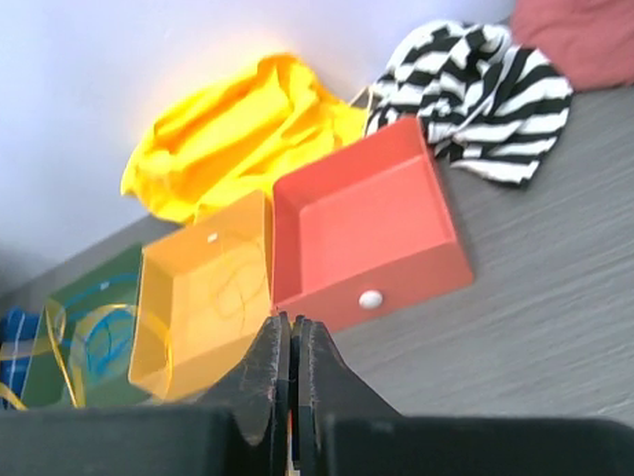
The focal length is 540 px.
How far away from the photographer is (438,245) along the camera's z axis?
45.2 cm

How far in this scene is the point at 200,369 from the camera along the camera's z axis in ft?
1.788

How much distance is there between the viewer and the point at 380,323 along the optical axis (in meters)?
0.516

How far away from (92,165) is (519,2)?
2.001ft

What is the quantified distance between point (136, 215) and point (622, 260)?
69.8cm

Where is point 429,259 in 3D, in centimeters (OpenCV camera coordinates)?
(9.7, 1.9, 46.5)

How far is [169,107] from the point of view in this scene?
0.747 meters

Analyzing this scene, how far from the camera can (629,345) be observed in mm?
393

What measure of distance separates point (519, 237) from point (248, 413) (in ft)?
1.515

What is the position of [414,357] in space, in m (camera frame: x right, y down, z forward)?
(0.087, 0.106, 0.475)

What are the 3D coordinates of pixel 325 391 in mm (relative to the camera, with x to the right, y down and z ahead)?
(1, 27, 92)

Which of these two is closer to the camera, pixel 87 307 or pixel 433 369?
pixel 433 369

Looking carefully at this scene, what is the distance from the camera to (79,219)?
86.8cm

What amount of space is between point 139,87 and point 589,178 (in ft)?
1.818

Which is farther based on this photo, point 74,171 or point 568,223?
point 74,171

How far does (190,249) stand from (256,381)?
61.3 centimetres

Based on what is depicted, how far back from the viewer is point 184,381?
55.6cm

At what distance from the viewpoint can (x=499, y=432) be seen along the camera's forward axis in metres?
0.033

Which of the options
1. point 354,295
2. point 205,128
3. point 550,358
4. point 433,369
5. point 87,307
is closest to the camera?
point 550,358

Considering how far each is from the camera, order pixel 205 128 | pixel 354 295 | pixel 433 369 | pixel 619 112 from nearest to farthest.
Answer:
1. pixel 433 369
2. pixel 354 295
3. pixel 619 112
4. pixel 205 128

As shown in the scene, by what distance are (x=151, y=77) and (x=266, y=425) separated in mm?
715

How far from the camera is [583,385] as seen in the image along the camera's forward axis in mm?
391

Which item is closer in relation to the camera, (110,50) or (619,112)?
(619,112)
